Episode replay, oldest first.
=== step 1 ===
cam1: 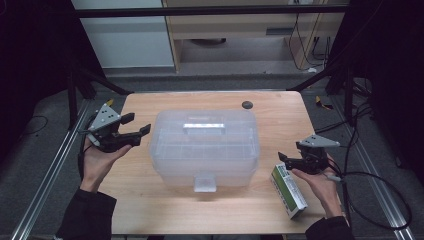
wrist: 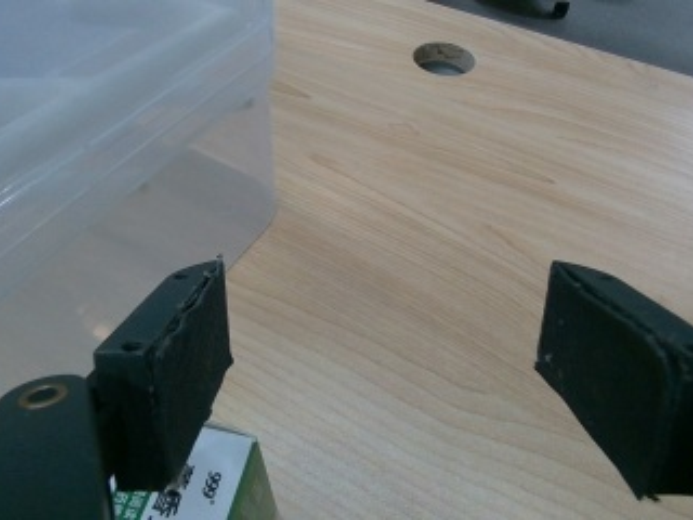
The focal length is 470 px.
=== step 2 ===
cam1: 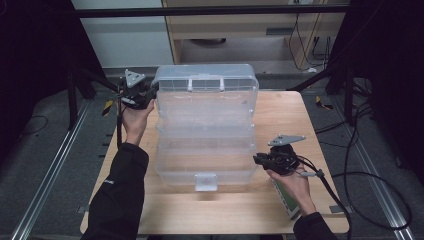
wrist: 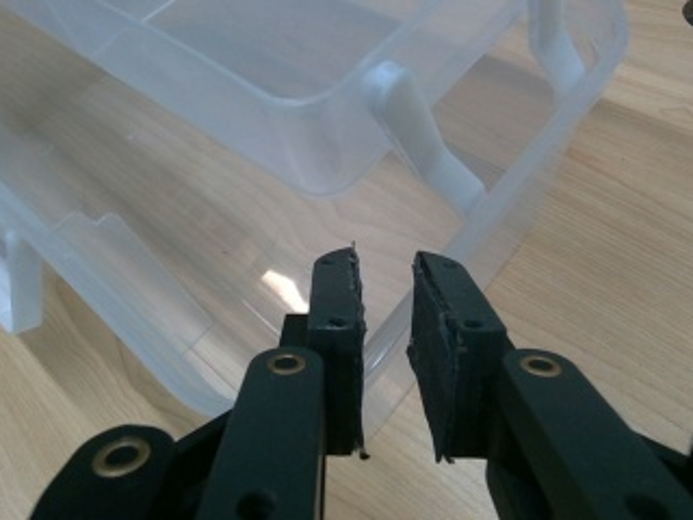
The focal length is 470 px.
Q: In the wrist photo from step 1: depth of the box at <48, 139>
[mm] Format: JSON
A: {"result_mm": 129}
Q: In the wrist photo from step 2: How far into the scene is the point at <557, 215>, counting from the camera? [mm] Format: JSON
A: {"result_mm": 239}
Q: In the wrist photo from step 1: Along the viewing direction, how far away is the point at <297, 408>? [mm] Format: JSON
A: {"result_mm": 203}
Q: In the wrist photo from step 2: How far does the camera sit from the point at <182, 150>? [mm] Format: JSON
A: {"result_mm": 295}
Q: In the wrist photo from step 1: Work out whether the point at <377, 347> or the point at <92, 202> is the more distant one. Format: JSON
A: {"result": "point at <377, 347>"}
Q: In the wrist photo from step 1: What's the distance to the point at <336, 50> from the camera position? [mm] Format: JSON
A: {"result_mm": 380}
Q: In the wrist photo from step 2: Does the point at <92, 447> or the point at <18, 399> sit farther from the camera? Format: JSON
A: {"result": "point at <18, 399>"}
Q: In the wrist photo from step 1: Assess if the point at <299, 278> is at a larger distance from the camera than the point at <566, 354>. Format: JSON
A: {"result": true}
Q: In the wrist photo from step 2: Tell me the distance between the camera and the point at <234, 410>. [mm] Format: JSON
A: {"result_mm": 62}
